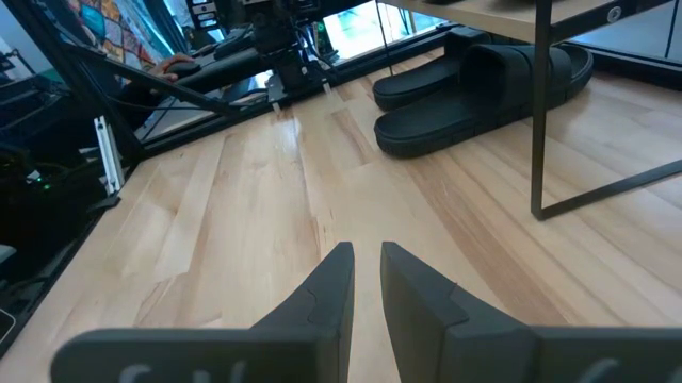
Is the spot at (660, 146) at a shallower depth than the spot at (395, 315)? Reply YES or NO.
NO.
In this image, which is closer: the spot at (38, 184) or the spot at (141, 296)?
The spot at (141, 296).
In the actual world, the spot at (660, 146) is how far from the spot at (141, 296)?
19.8 inches.
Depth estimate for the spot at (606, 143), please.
12.4 inches.
